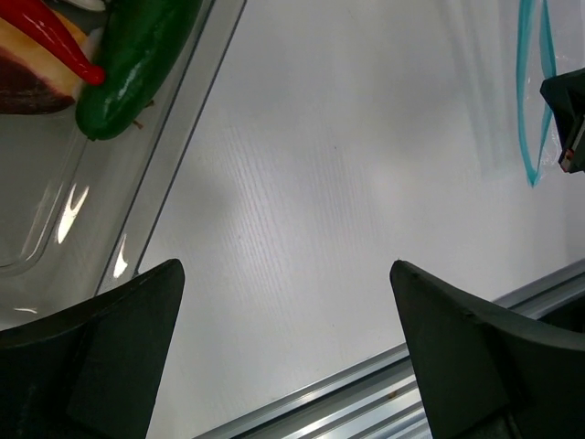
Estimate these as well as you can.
Operator: From the jaws, how far left or right is the red chili? I need it in inches.
Robot: left by 5.0 in
Operator: Compute the depth of the red chili in camera coordinates. I need it in inches.
Robot: 6.8 in
